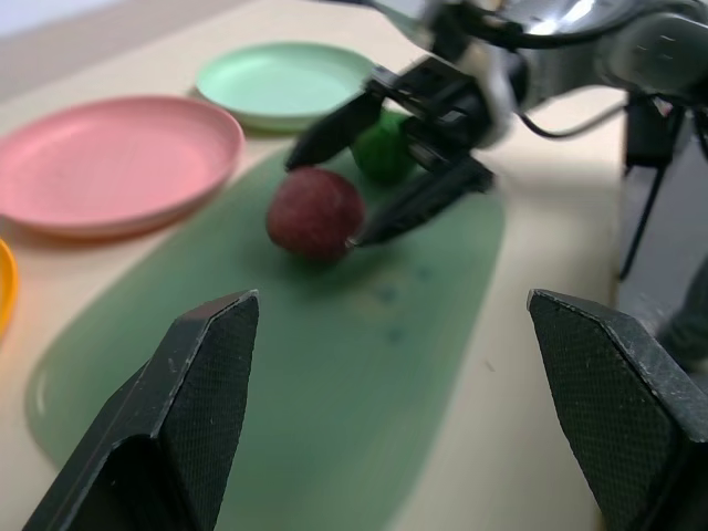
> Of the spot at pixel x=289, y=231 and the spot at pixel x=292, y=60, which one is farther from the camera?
the spot at pixel x=292, y=60
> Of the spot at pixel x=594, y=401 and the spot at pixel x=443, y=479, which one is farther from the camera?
the spot at pixel x=443, y=479
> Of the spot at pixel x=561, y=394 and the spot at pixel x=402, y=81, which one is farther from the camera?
the spot at pixel x=402, y=81
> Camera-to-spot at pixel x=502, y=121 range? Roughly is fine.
about 25cm
